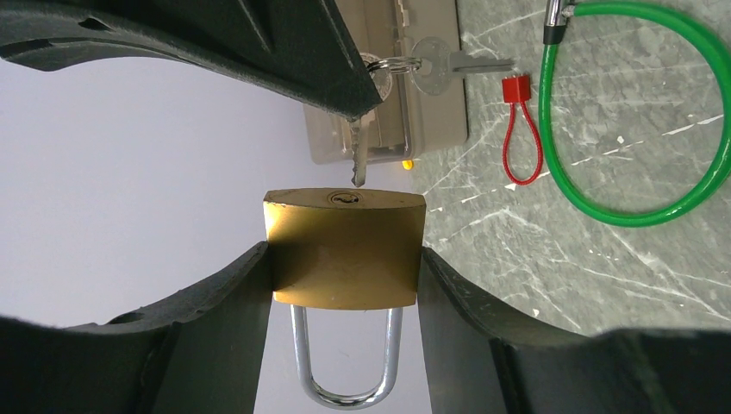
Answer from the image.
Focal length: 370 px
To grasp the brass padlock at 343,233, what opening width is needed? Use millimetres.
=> 54
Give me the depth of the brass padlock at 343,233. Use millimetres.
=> 128
